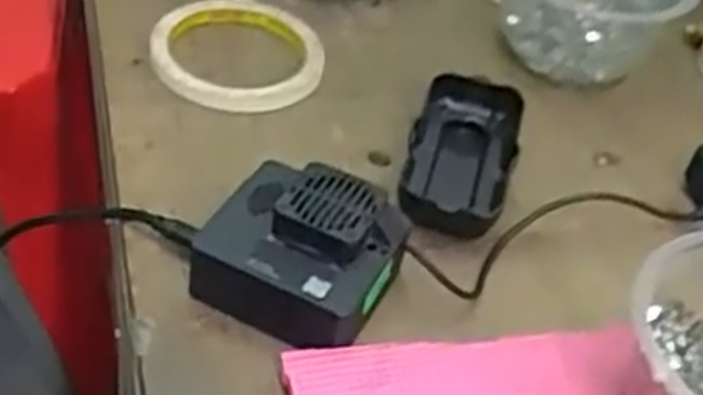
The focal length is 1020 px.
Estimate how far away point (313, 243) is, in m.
0.433
